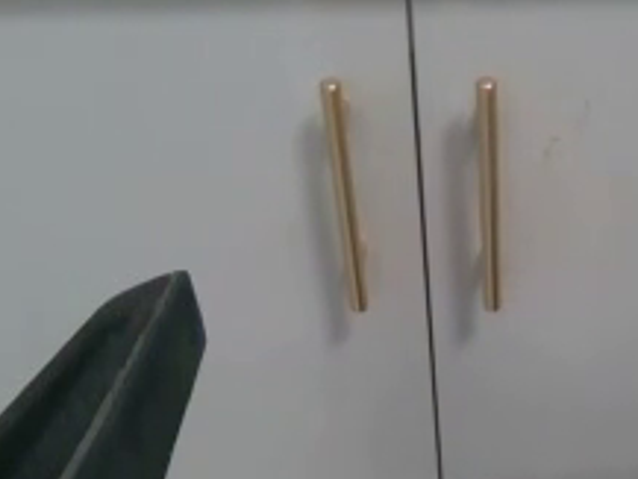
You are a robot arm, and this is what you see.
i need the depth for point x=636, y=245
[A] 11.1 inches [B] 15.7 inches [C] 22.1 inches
[C]
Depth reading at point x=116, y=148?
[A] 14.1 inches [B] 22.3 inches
[B]
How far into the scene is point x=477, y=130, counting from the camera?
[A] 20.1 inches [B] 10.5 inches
[A]
